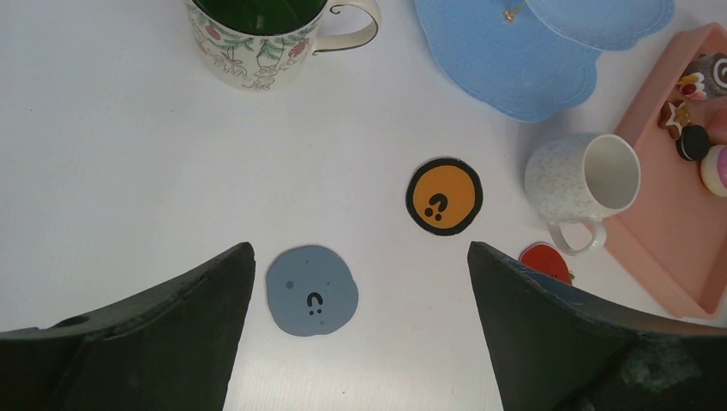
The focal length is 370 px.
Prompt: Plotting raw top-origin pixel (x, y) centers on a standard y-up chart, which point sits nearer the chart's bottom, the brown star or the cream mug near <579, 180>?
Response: the brown star

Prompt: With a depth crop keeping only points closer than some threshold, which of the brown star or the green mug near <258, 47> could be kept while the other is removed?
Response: the green mug

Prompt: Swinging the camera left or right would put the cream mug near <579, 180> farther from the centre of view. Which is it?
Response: left

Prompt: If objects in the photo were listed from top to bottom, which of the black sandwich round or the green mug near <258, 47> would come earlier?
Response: the green mug

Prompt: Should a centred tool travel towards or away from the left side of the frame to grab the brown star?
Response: away from

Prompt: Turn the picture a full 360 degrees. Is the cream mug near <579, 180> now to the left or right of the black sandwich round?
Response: left

